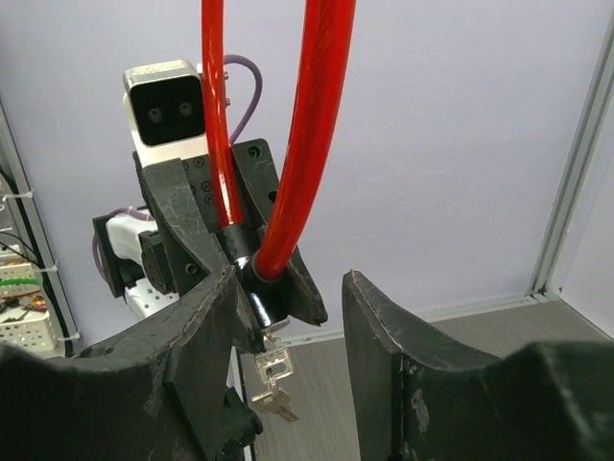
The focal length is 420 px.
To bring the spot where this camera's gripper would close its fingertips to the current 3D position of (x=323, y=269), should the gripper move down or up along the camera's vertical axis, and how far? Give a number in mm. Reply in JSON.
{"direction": "down", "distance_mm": 61}

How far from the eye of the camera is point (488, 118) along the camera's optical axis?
773mm

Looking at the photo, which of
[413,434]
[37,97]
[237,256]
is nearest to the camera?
[413,434]

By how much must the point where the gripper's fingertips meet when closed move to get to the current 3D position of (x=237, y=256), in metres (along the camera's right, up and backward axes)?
(-0.029, 0.004, -0.063)

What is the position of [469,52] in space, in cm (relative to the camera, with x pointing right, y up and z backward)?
(27.5, 30.1, -70.6)

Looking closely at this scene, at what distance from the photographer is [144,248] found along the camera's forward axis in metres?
0.386

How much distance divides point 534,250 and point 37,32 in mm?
1021

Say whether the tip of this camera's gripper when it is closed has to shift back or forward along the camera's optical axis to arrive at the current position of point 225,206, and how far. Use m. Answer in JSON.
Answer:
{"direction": "forward", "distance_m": 0.076}

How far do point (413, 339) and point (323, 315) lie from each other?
0.318ft

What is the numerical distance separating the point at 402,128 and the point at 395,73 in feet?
0.313

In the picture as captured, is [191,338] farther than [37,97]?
No

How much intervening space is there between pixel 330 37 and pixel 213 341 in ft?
0.265

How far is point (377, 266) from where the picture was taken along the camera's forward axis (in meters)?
0.868

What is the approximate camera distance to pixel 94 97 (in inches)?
23.36

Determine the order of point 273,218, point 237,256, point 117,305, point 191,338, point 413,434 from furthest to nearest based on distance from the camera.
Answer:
point 117,305
point 237,256
point 273,218
point 191,338
point 413,434

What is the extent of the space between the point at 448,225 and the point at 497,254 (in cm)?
16.4

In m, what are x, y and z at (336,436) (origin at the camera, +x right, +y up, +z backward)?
(0.044, -0.312, -0.626)

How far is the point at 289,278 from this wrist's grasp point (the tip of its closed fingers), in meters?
0.036

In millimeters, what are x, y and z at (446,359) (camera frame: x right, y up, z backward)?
(23, -22, -70)

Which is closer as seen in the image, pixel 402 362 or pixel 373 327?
pixel 402 362

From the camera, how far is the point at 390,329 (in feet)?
0.295

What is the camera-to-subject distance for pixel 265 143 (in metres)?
0.244

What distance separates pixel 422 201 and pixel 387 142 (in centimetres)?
15.1

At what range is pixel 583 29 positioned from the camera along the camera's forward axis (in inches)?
29.01

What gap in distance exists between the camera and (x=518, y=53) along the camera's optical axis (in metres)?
0.727

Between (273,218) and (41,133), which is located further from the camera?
(41,133)

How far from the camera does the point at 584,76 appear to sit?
2.558 feet
